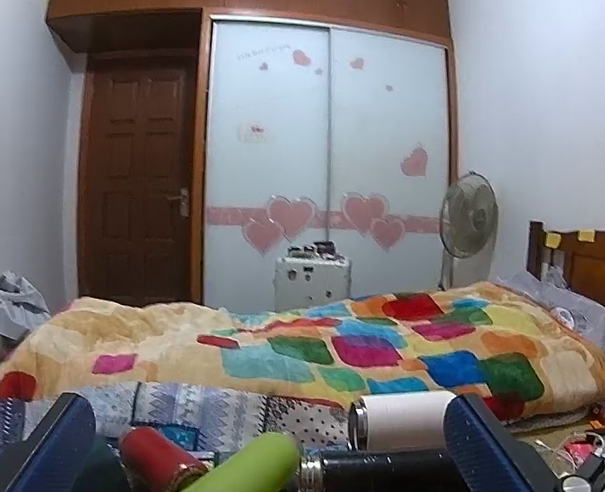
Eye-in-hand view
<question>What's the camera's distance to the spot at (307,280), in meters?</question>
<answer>2.003 meters</answer>
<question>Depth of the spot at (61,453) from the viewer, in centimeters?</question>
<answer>7.8 centimeters</answer>
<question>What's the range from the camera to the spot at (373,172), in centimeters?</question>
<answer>242.3 centimeters</answer>
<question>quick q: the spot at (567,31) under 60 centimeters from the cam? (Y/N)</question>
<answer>N</answer>
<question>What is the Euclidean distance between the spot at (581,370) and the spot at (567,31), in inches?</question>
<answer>55.7 inches</answer>
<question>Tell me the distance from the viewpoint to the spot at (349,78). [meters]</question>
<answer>2.359 meters</answer>
